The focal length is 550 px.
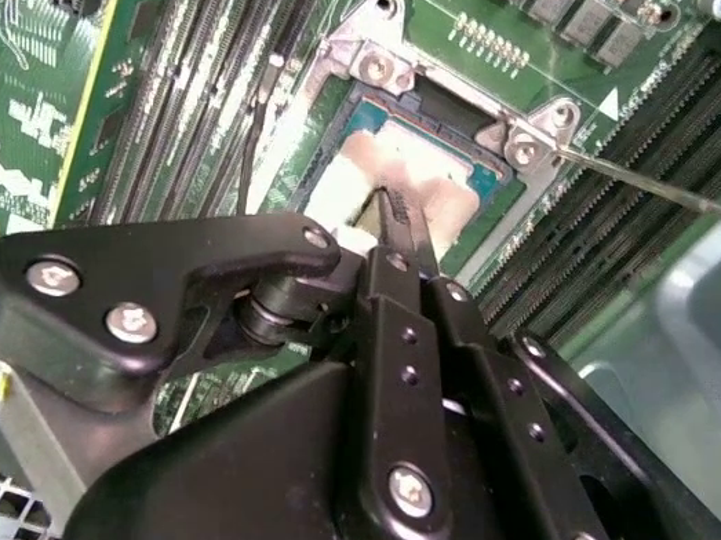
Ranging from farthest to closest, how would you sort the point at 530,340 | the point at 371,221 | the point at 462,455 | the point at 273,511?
the point at 371,221
the point at 530,340
the point at 462,455
the point at 273,511

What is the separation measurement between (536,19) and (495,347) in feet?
0.27

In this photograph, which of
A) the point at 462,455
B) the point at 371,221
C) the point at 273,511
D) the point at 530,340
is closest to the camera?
the point at 273,511

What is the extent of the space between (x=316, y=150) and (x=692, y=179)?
4.26 inches

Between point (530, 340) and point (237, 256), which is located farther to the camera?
point (530, 340)

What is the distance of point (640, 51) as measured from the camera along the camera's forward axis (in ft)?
0.46

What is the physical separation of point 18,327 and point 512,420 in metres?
0.07

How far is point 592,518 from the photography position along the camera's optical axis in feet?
0.25

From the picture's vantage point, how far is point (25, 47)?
0.14m

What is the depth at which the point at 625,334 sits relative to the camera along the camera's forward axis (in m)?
0.18

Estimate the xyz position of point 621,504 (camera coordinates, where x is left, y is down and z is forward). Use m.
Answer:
(-0.047, 0.042, 0.098)

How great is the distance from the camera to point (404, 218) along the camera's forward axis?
149mm

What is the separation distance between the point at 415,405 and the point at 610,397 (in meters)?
0.13

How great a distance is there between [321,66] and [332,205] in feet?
0.12

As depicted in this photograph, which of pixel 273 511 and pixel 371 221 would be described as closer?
pixel 273 511

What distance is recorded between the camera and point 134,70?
0.443 feet

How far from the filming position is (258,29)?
0.447 feet

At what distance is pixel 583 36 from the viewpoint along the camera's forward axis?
132 mm

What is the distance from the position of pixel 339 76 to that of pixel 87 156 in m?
0.07

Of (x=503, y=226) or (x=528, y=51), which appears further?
(x=503, y=226)

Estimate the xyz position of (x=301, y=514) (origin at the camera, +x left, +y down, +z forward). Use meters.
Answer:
(0.007, 0.028, 0.063)

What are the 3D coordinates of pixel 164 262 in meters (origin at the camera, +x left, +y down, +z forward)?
(0.031, -0.001, 0.086)

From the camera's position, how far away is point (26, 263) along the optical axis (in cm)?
7.1
